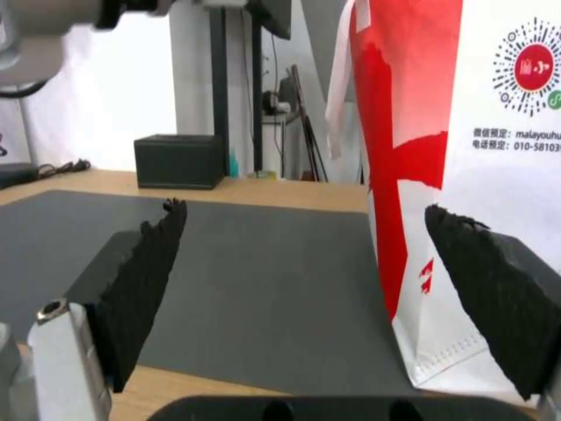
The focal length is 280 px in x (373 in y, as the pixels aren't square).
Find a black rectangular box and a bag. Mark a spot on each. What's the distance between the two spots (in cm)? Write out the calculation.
Black rectangular box: at (176, 161), depth ≈ 72.7 cm
Bag: at (459, 85), depth ≈ 19.7 cm
Gap across the image ≈ 39.7 cm
Depth gap = 72.7 − 19.7 = 53.0 cm
Distance = √(gap across the image² + depth gap²) = √(39.7² + 53.0²) = 66.2 cm
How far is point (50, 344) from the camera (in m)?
0.065
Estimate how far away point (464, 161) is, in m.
0.205
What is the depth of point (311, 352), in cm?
29.8
